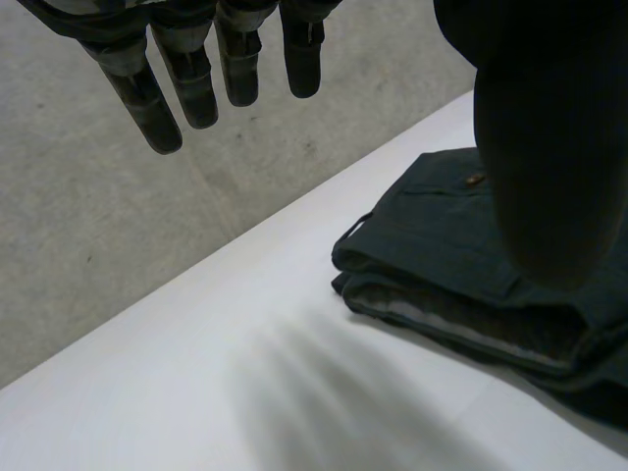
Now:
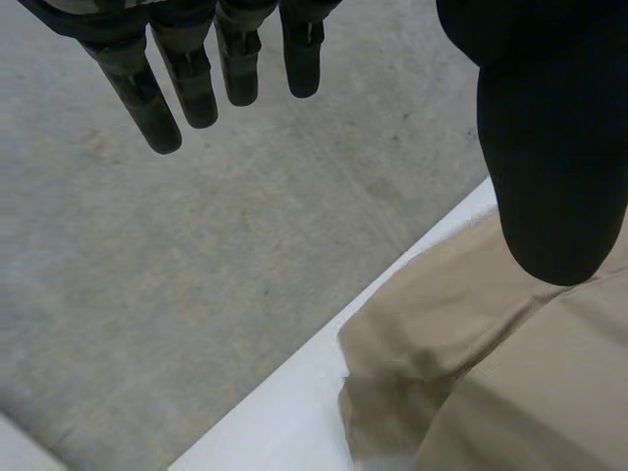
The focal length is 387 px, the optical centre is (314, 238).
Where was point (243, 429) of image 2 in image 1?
[37, 384]
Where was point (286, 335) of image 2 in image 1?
[105, 300]
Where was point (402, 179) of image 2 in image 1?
[241, 173]
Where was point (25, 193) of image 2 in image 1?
out of view
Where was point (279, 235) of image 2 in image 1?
[109, 206]
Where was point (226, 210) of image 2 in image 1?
[54, 173]
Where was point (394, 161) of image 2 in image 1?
[235, 156]
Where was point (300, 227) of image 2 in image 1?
[133, 201]
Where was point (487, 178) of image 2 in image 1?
[318, 186]
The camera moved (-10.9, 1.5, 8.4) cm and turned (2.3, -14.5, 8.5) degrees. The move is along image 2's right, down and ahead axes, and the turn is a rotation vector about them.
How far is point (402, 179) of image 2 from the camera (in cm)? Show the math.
In image 1: (241, 173)
Lens distortion: small
Corrected for the turn = (241, 173) rotated by (-2.3, 14.5, -8.5) degrees = (332, 194)
Parallax in x = 332 - 402 = -70 px
Pixels from centre = 332 - 314 = 18 px
Depth = (focal length * move right - pixels from centre * move ahead) / parallax = (387 * (-10.9) - 18 * 8.4) / (-70) = (-4218.3 - 151.2) / (-70) = -4369.5 / (-70) = 62.4 cm
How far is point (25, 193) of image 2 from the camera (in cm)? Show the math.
In image 1: out of view, so can't triangulate
Estimated depth ≈ 49.3 cm
